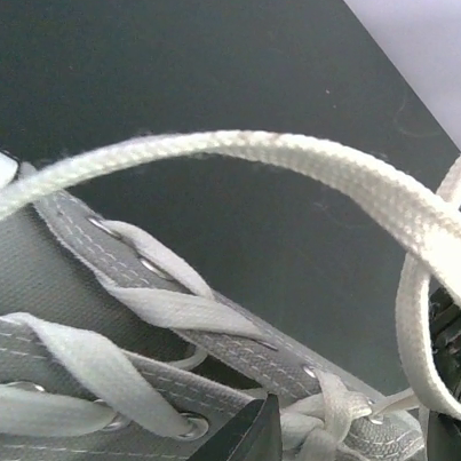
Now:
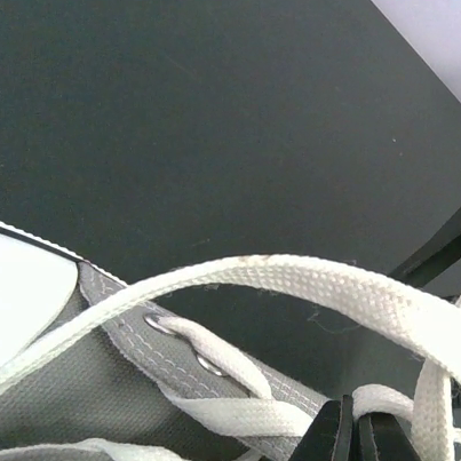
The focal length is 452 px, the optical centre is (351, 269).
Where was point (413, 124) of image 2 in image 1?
[347, 75]
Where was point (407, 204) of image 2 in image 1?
hidden
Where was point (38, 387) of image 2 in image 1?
out of view
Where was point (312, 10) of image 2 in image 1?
out of view
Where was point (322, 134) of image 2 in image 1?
[254, 77]
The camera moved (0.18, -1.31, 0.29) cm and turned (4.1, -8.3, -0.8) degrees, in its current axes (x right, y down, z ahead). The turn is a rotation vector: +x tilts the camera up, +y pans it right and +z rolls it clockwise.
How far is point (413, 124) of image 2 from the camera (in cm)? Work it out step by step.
Same point in image 1: (347, 75)
Lens distortion: small
Without the rotation = (347, 75) rotated by (-4.1, 8.3, 0.8) degrees = (415, 111)
Disparity in y = 111 − 124 = -13 px
Pixels from centre = 111 − 269 = -158 px
Depth = (focal length × move down − pixels from centre × move ahead) ÷ disparity = (452 × (-1.31) − (-158) × 0.29) ÷ (-13) = (-592.12 − (-45.82)) ÷ (-13) = -546.3 ÷ (-13) = 42.0 cm
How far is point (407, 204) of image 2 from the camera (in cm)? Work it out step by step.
Same point in image 1: hidden, so can't triangulate
Depth by eye ≈ 33.5 cm
